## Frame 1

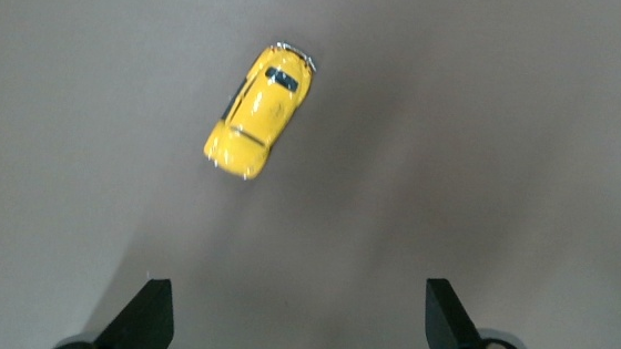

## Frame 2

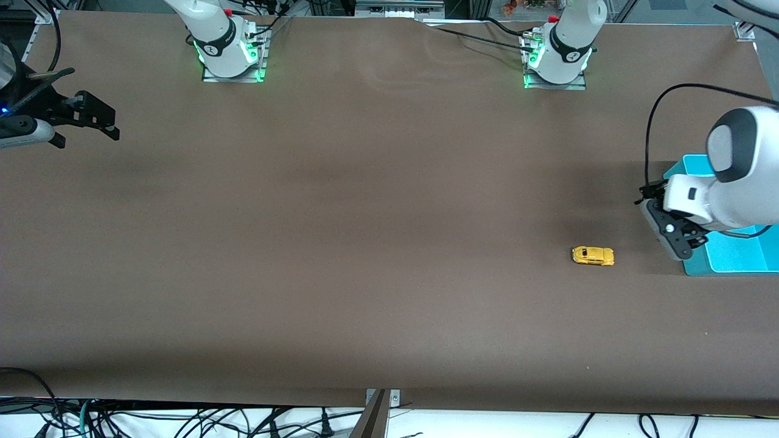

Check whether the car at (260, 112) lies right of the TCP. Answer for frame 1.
nope
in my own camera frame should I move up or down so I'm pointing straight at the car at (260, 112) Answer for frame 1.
up
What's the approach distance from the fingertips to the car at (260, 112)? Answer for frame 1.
15.9 centimetres
